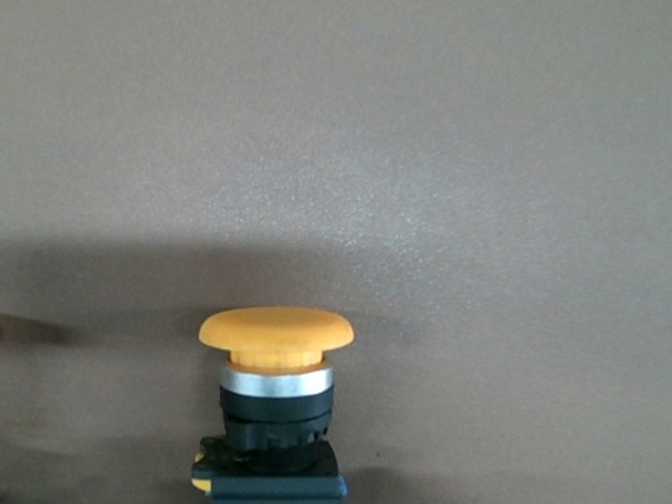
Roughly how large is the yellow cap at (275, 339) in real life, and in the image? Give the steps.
True span ≈ 4.0 cm
Edges: (199, 339), (353, 339)
Span in pixels = 353 - 199 = 154 px
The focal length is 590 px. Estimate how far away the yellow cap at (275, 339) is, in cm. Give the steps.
Depth = focal length * true span / span in pixels = 590 * 4.0 / 154 = 15.3 cm
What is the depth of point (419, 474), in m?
0.178
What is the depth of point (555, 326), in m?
0.176
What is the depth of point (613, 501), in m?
0.181
